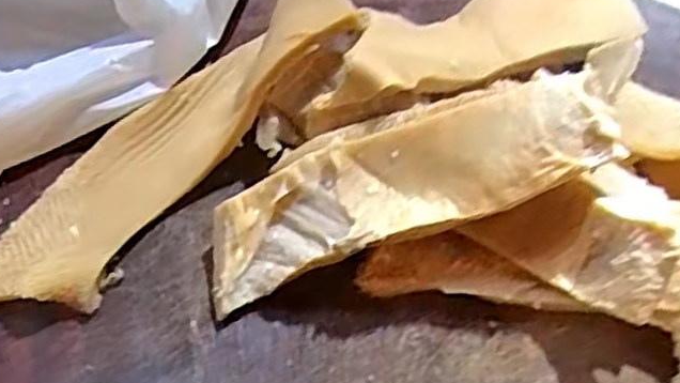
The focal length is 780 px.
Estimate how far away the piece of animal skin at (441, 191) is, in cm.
33.4
